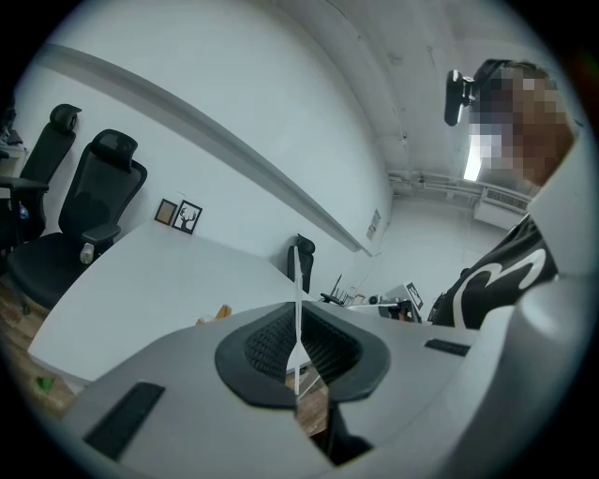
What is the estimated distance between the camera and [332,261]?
196.1 centimetres

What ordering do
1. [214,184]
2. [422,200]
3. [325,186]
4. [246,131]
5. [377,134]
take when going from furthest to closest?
[422,200], [377,134], [325,186], [214,184], [246,131]

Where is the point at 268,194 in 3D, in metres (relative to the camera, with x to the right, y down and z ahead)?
(-0.252, -0.368, 1.109)

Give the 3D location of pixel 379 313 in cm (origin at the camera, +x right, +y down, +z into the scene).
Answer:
(11.2, 10.4, 17.1)

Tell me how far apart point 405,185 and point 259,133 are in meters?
2.688

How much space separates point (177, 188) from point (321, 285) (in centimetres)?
190.4

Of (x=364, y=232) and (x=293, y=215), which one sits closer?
(x=293, y=215)

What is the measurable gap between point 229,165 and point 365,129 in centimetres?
175.3

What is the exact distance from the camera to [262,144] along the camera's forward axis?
82.0 centimetres

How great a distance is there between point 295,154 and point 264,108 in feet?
1.327

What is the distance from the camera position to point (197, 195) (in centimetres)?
79.3

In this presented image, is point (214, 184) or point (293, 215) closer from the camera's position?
point (214, 184)

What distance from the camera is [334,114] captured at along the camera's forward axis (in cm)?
111.6

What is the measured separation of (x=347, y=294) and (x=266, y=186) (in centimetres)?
221.5

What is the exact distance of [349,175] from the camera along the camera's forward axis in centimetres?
149.2

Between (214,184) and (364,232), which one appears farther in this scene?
(364,232)

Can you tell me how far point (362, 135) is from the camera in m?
1.471

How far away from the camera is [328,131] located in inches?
44.71

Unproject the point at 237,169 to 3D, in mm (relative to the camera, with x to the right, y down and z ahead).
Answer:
(-441, -503, 899)

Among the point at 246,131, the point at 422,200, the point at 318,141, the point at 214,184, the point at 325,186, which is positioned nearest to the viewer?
the point at 246,131

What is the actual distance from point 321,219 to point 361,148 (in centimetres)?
106.7

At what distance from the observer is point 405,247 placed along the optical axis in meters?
2.323

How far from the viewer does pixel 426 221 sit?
7.207 feet
